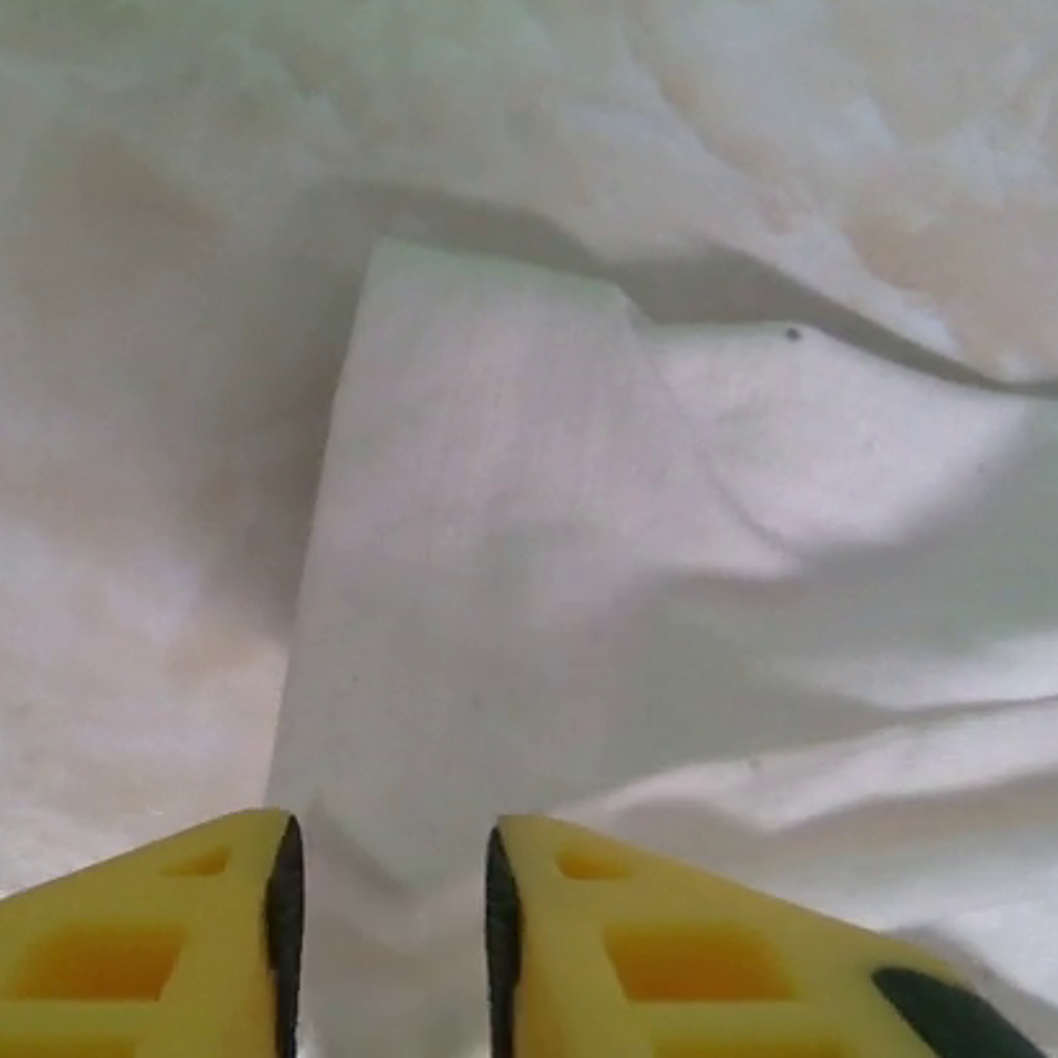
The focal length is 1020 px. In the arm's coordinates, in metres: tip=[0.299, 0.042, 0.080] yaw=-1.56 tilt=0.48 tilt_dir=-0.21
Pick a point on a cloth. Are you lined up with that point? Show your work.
Cloth: at (844, 627)
Where the gripper would land: (350, 721)
Offset right in the picture ≈ 0.078 m
Offset up in the picture ≈ 0.013 m
Picture right, in the arm's axes = (cos(yaw), sin(yaw)) = (cos(-1.56), sin(-1.56)) = (0.011, -1.000)
Picture up, in the arm's axes = (-sin(yaw), cos(yaw)) = (1.000, 0.011)
Move = offset right × picture right + offset up × picture up = 0.078 × (0.011, -1.000) + 0.013 × (1.000, 0.011) = (0.014, -0.078) m
Target = tip + move = (0.299, 0.042) + (0.014, -0.078) = (0.313, -0.036) m
Length of the move = √(0.014² + (-0.078)²) = 0.079 m
Lined up (within 0.02 m)? 0.079 ≥ 0.02, so no
